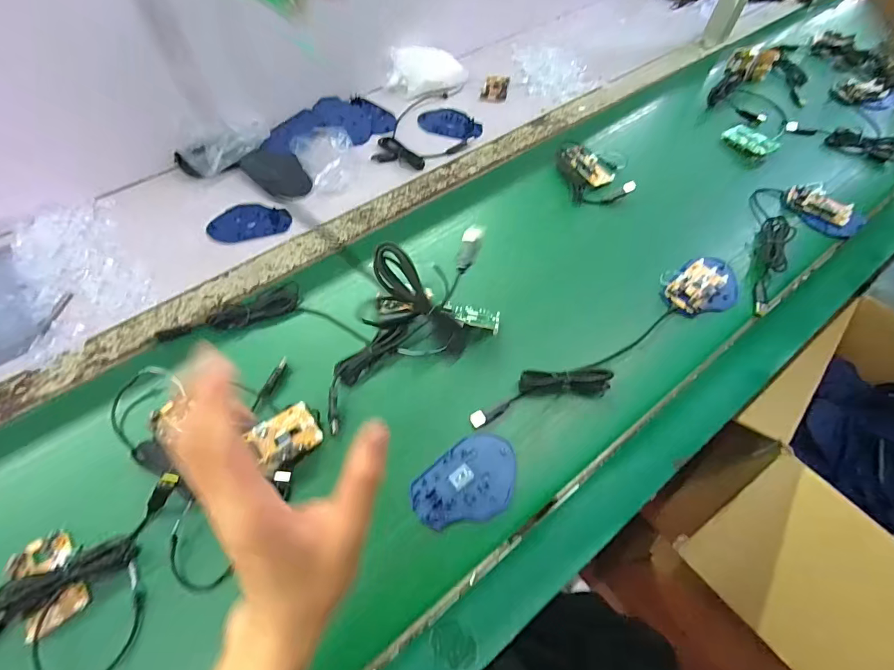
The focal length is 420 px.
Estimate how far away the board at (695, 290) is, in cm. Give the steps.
Endpoints: (662, 290), (738, 289)
Physical size ~ 9.8 cm
Size in the image = sqrt((738 - 662)**2 + (290 - 289)**2) = 76 px
Depth = focal length * physical size / size in the image = 420 * 9.8 / 76 = 54.2 cm
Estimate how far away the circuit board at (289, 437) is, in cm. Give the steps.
Endpoints: (255, 453), (317, 419)
Physical size ~ 6.9 cm
Size in the image = sqrt((317 - 255)**2 + (453 - 419)**2) = 71 px
Depth = focal length * physical size / size in the image = 420 * 6.9 / 71 = 40.8 cm
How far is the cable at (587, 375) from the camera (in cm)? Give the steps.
Endpoints: (471, 426), (675, 310)
Physical size ~ 25.6 cm
Size in the image = sqrt((675 - 471)**2 + (426 - 310)**2) = 235 px
Depth = focal length * physical size / size in the image = 420 * 25.6 / 235 = 45.8 cm
